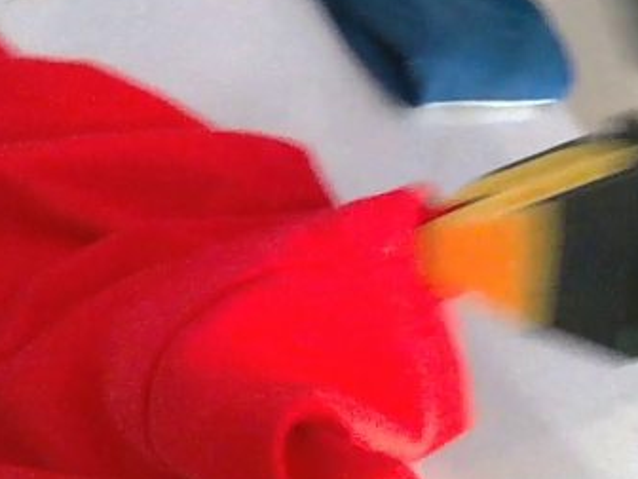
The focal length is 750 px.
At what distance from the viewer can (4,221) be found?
245 mm

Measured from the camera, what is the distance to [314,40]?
510mm

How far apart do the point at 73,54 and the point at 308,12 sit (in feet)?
0.62

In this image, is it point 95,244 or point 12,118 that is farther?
point 12,118

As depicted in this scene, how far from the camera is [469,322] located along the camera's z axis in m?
0.46

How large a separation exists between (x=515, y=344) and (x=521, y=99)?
0.727 feet

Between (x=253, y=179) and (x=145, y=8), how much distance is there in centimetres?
17.1

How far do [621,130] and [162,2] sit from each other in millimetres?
295

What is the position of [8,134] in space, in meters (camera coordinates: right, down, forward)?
(-0.126, -0.043, 0.305)

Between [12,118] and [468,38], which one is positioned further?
[468,38]

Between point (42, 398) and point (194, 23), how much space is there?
0.966ft

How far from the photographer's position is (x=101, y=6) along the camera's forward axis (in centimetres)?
41.5

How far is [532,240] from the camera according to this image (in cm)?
20.1

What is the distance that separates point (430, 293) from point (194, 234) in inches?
3.96

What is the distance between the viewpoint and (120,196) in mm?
275

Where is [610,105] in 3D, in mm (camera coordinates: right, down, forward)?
(279, -128, 715)

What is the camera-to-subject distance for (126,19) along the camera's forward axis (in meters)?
0.42

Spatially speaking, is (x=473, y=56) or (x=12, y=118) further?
(x=473, y=56)

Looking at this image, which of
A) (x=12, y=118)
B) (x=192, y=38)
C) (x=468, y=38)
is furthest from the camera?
(x=468, y=38)

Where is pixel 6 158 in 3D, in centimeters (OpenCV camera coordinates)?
(-10.1, -2.6, 24.3)

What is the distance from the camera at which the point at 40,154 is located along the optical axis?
0.25m

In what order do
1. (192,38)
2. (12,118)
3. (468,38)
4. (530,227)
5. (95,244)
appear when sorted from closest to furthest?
(530,227)
(95,244)
(12,118)
(192,38)
(468,38)

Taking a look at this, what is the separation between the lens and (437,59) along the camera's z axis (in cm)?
49.9
